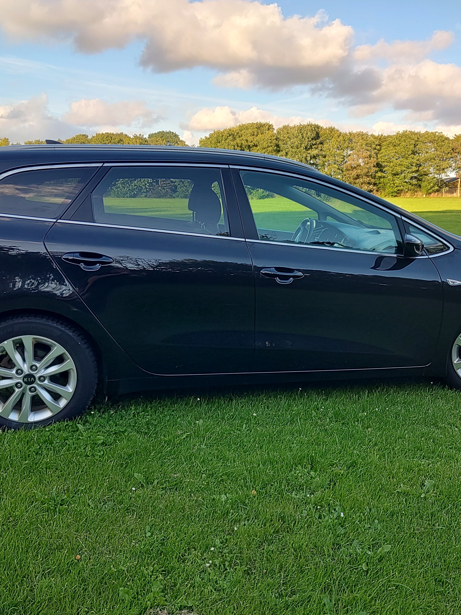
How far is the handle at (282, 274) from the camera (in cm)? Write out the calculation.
Edges: (261, 269), (302, 277)
Physical span ≈ 22.1 cm
Apparent span = √((302 − 261)² + (277 − 269)²) = 42 px
Focal length ≈ 560 px
Depth = focal length × physical span / apparent span = 560 × 22.1 / 42 = 294.7 cm
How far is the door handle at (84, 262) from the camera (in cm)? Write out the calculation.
Edges: (61, 256), (111, 263)
Physical span ≈ 24.2 cm
Apparent span = √((111 − 61)² + (263 − 256)²) = 50 px
Depth = focal length × physical span / apparent span = 560 × 24.2 / 50 = 271.0 cm
